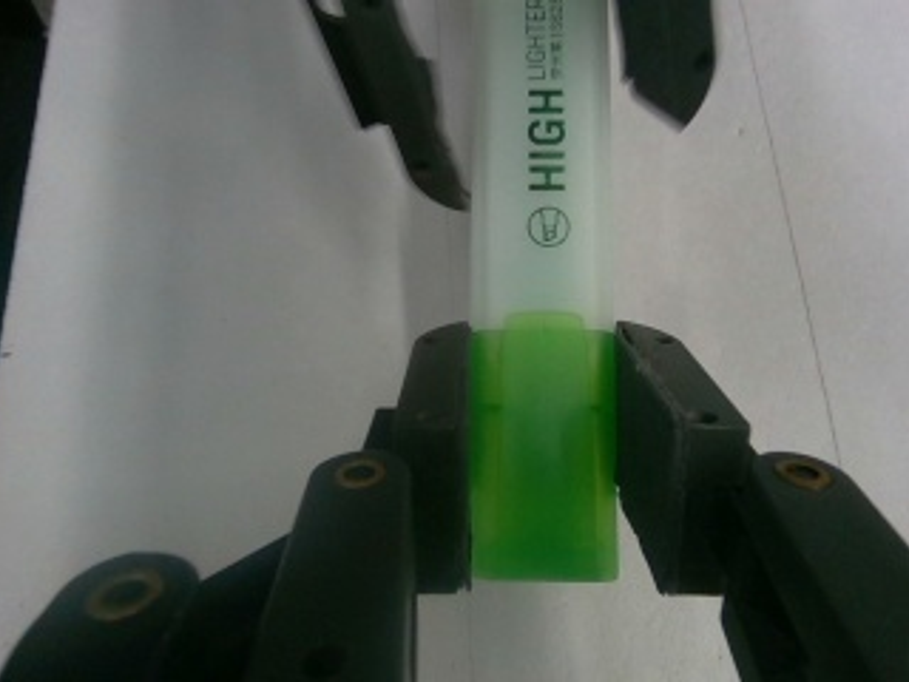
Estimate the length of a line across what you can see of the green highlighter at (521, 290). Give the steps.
Real size ≈ 1.9 cm
Opposite edges: (473, 292), (609, 289)
Size in pixels = √((609 − 473)² + (292 − 289)²) = 136 px
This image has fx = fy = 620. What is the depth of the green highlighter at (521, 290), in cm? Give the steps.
Distance = focal length × real size ÷ size in pixels = 620 × 1.9 ÷ 136 = 8.7 cm
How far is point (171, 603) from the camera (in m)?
0.06
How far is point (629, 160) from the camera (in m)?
0.17
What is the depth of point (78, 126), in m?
0.16
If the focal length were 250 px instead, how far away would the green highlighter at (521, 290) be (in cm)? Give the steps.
Distance = focal length × real size ÷ size in pixels = 250 × 1.9 ÷ 136 = 3.5 cm
